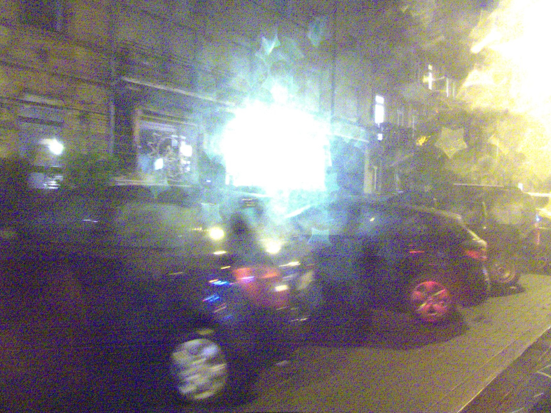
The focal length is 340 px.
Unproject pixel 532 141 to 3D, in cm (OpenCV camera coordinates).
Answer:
(2997, -723, 3997)

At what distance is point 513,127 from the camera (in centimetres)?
3473

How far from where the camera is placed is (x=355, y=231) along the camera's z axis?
455 centimetres

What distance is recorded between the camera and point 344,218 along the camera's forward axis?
4.64 meters

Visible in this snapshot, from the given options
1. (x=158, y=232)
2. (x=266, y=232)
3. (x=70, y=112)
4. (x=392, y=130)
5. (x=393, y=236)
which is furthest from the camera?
(x=392, y=130)

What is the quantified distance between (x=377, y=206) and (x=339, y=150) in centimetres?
1307

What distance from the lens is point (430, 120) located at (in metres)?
18.6

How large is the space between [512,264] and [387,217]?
3.41m

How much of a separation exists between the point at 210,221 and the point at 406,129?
747 inches

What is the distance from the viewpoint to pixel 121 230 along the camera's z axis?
2.74 m

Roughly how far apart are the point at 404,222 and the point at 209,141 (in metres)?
9.36

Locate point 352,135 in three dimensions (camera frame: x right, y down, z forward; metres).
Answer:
(3.93, -3.51, 17.51)

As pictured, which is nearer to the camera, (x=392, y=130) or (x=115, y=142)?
(x=115, y=142)

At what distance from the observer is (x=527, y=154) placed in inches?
1546

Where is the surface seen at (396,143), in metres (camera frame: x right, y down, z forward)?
(6.76, -3.38, 19.04)

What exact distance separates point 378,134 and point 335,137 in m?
4.33

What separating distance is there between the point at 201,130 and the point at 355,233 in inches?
353

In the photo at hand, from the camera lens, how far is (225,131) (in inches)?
505

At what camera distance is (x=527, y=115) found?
126ft

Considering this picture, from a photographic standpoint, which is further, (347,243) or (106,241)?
(347,243)

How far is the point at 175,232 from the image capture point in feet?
8.38

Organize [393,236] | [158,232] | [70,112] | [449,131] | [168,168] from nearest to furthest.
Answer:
[158,232]
[393,236]
[70,112]
[168,168]
[449,131]

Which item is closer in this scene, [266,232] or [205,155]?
[266,232]
